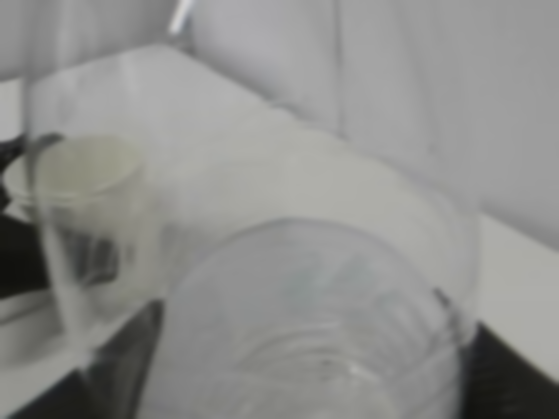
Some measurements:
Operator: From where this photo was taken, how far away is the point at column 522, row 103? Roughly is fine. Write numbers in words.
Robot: Thirty-two centimetres
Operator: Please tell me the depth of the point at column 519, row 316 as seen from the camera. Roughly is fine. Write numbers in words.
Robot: Thirty centimetres
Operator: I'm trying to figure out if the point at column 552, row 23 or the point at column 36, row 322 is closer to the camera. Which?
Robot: The point at column 552, row 23
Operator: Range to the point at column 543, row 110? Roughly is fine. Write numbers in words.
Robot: Thirty-one centimetres
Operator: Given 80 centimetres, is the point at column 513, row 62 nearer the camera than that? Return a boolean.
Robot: True
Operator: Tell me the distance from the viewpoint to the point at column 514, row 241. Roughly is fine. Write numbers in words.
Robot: Thirty-six centimetres
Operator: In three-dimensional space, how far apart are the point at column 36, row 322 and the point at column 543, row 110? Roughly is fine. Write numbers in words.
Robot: Thirty-one centimetres
